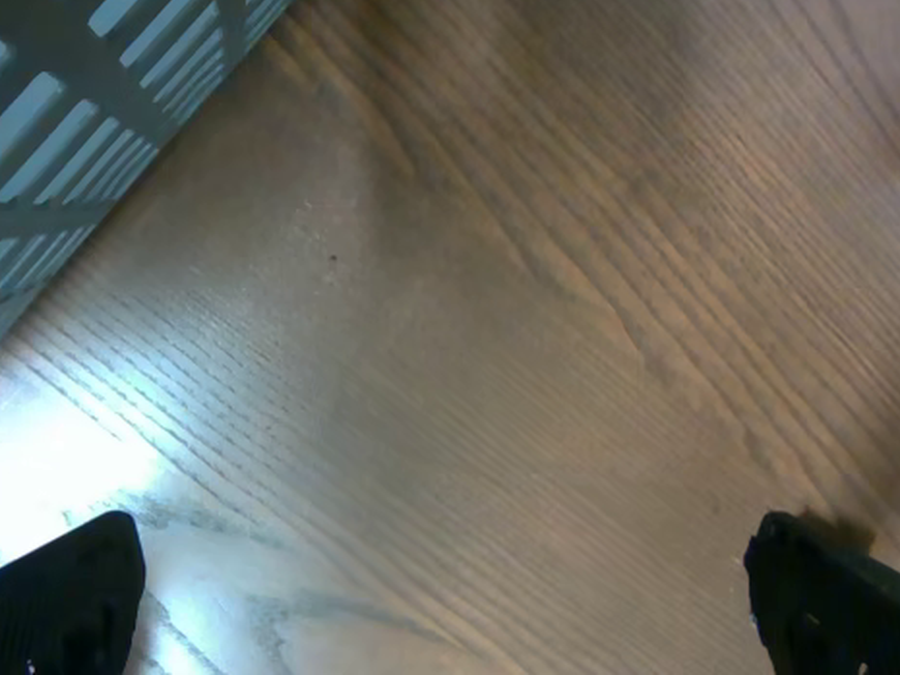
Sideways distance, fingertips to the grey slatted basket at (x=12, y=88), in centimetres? left 8 cm
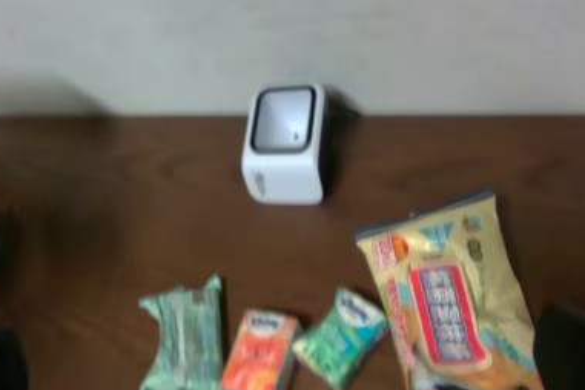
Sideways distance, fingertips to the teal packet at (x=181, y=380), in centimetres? left 8 cm
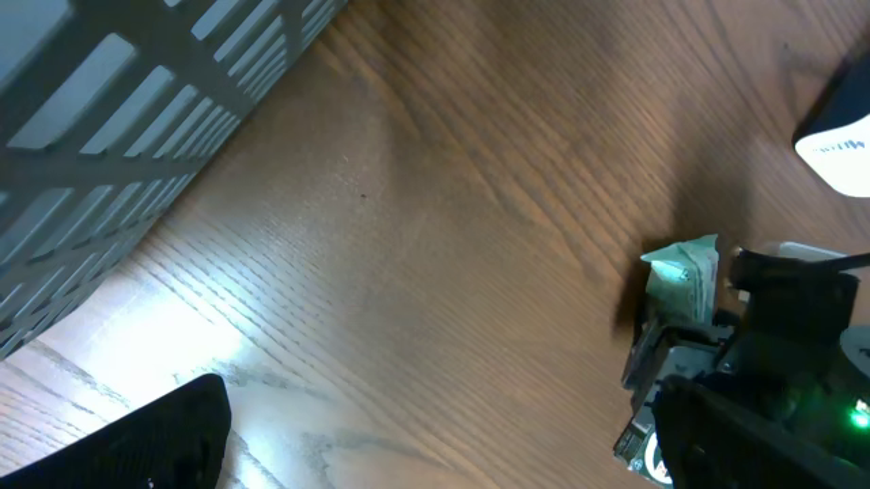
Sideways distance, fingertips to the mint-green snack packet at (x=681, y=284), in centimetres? right 18 cm
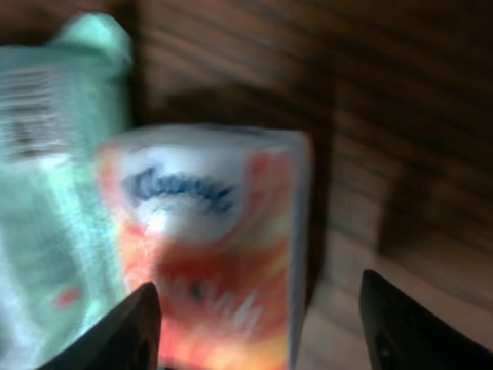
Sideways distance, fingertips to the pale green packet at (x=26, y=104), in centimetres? left 6 cm
